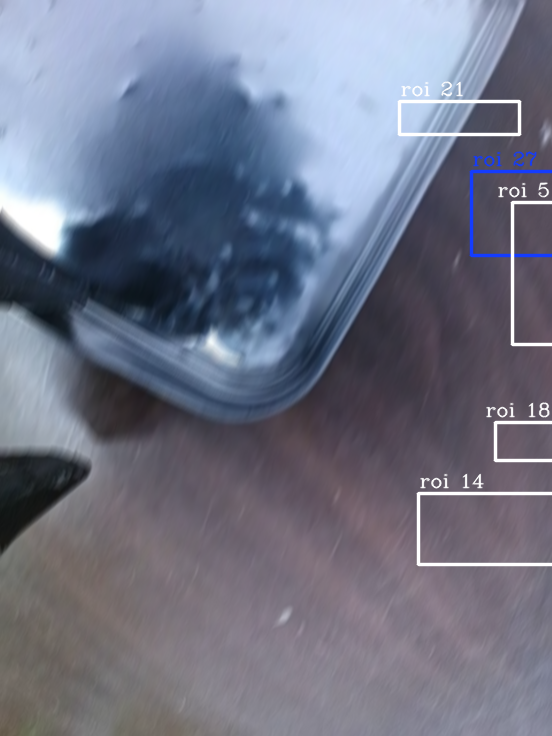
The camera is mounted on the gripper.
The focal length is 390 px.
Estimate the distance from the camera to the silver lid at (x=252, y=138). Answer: Roughly 8.4 cm.
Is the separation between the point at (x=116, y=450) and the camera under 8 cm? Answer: No
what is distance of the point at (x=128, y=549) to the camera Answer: Estimated at 11.0 cm.
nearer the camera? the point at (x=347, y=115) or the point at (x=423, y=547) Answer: Going with the point at (x=347, y=115).
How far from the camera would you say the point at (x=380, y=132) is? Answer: Depth: 8.3 cm.
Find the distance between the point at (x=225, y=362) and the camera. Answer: 9.5 cm from the camera.
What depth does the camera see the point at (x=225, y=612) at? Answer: Looks like 11.4 cm.
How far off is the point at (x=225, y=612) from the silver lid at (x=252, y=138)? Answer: Roughly 14.2 cm.
